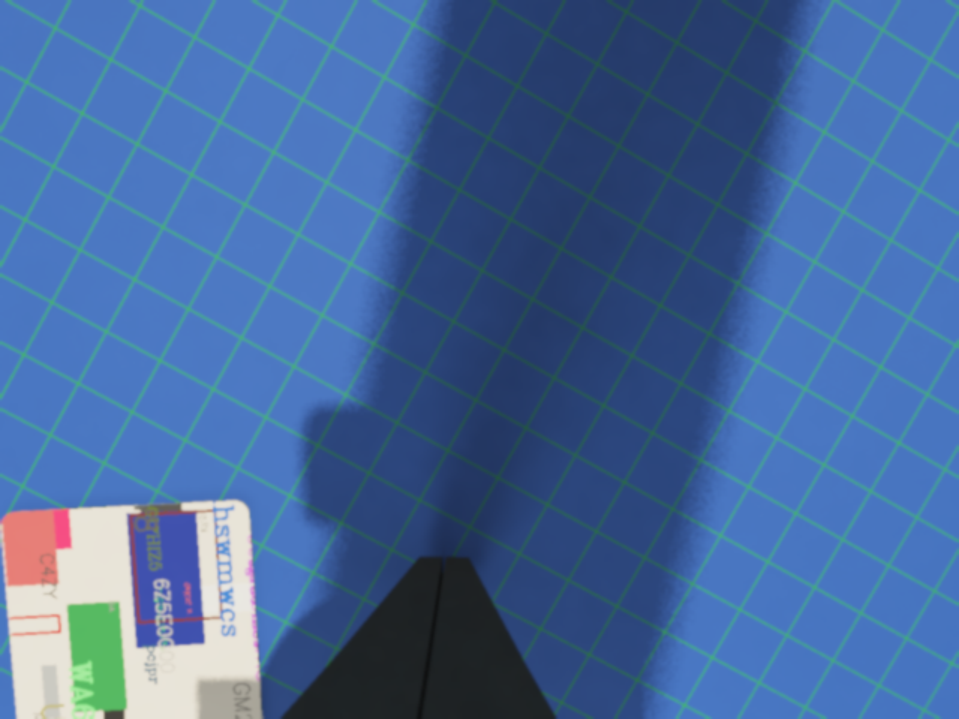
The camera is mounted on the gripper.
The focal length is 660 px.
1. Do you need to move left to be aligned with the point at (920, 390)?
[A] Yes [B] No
[B] No
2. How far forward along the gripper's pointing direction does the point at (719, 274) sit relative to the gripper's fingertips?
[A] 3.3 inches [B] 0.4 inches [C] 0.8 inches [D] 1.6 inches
[C] 0.8 inches
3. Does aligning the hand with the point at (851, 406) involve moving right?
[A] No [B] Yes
[B] Yes
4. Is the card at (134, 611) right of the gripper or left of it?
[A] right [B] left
[B] left
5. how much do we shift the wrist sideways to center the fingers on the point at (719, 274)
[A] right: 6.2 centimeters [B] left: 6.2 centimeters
[A] right: 6.2 centimeters
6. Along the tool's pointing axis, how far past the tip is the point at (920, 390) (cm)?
1.7 centimeters
